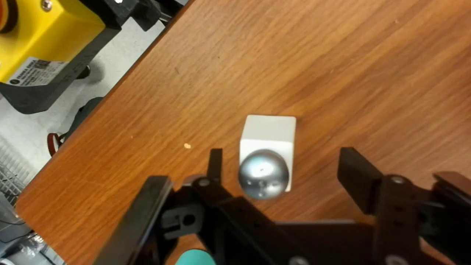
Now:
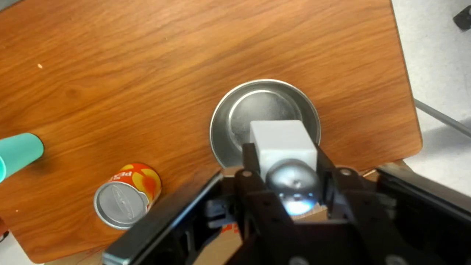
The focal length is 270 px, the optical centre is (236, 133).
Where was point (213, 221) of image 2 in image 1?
on the gripper
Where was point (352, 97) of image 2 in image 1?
out of view
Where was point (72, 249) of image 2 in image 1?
out of view
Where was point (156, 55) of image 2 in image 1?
[376, 66]
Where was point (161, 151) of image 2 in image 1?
hidden
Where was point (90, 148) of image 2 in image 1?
hidden
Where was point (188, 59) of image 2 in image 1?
[443, 50]
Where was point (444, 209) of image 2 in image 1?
on the gripper
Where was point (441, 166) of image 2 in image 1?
out of view
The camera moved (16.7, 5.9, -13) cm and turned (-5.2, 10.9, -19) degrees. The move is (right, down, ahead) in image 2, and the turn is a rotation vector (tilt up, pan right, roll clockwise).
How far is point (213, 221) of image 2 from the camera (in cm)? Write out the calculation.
In image 1: it moves with the camera, so can't triangulate
Depth ≈ 11.9 cm
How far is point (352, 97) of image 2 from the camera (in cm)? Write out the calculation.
In image 1: out of view, so can't triangulate
Depth ≈ 31.9 cm
